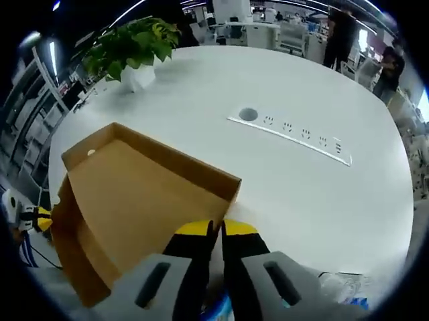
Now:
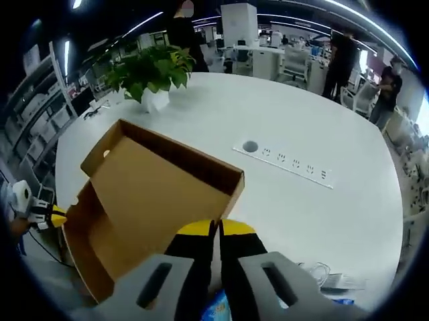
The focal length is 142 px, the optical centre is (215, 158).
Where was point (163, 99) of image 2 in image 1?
[147, 75]
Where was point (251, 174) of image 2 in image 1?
[252, 147]
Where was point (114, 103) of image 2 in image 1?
[102, 90]
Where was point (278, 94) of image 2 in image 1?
[276, 61]
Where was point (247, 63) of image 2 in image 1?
[241, 39]
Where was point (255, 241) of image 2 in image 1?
on the gripper
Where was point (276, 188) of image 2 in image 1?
[284, 164]
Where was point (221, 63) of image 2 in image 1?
[214, 40]
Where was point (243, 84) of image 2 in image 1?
[237, 53]
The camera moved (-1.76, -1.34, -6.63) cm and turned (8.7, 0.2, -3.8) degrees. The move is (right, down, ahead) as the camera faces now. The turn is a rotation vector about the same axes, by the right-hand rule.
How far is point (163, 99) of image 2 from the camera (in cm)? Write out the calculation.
Match in image 1: (147, 75)
Lens distortion: too large to triangulate
Depth by eye: about 54.9 cm
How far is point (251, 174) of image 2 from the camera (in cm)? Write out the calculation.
Match in image 1: (252, 147)
Lens distortion: small
Without the rotation = (252, 147) rotated by (-8.7, -0.2, 3.8) degrees = (251, 171)
Shift in y = 171 - 174 = -3 px, too small to triangulate
Depth by eye: about 30.9 cm
